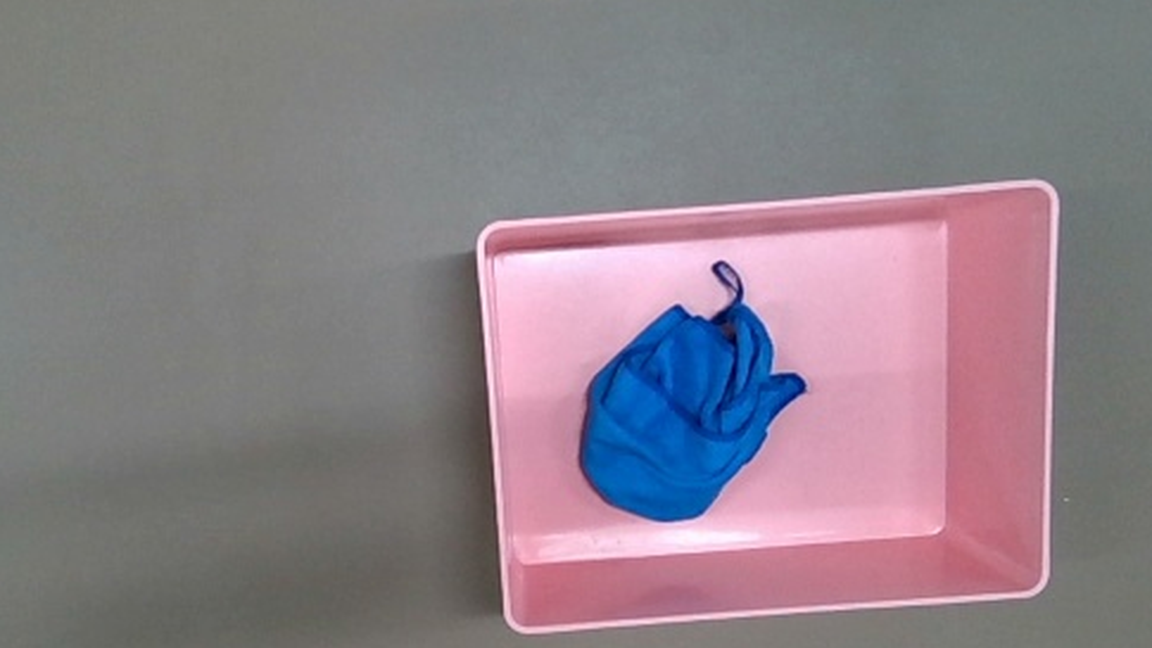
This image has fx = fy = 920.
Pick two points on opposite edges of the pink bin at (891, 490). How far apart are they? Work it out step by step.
True span ~ 33.5 cm
Edge pixels: (493, 428), (1049, 387)
Span in the image = sqrt((1049 - 493)**2 + (428 - 387)**2) = 558 px
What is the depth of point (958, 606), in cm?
64.4
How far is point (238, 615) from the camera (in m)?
0.66
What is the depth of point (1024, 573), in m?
0.55
